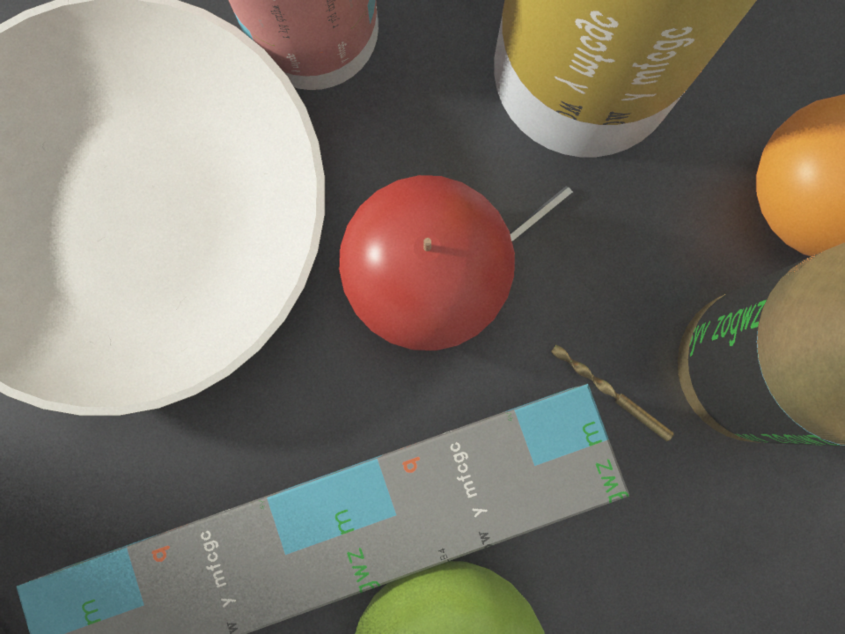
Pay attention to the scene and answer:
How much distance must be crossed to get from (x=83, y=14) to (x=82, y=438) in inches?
6.39

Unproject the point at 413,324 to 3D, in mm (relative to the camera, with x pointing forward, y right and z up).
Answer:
(314, -3, -3)

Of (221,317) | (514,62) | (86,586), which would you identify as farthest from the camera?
(221,317)

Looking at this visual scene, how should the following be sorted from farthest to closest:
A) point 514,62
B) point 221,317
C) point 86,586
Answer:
1. point 221,317
2. point 514,62
3. point 86,586

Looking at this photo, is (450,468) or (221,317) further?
(221,317)

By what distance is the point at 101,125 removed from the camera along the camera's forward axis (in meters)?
0.369

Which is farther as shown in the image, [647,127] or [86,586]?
[647,127]

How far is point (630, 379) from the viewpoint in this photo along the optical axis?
36.0 centimetres

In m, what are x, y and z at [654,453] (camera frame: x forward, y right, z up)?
(0.357, 0.090, -0.053)

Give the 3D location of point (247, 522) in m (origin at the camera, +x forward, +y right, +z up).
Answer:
(0.310, -0.059, -0.070)

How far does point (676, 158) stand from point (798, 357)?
13.9 centimetres

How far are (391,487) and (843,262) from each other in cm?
15.8

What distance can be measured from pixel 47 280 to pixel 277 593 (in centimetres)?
15.6

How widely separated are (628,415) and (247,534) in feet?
0.498

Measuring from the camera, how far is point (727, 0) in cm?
23.9

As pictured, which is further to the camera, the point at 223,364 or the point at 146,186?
the point at 146,186

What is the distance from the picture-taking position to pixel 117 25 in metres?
0.351

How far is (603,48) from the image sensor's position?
0.271 meters

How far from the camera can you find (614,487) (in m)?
0.312

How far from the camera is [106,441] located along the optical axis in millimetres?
358

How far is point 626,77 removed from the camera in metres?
0.287

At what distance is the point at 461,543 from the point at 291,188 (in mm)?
146

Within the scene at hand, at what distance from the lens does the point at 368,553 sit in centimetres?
30.9
